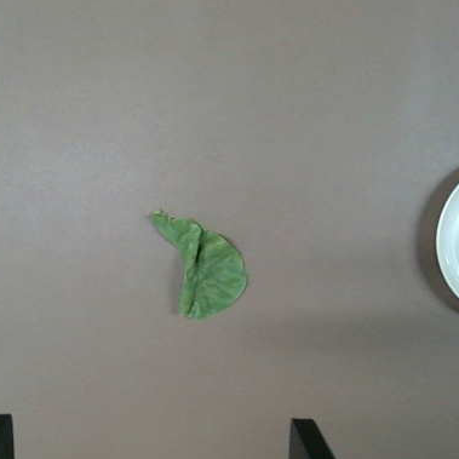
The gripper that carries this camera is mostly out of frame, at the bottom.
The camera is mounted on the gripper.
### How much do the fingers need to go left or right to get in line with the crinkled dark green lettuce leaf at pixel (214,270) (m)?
It comes to 0.050 meters right.

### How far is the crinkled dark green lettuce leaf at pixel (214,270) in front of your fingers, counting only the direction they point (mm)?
Close to 416 millimeters.

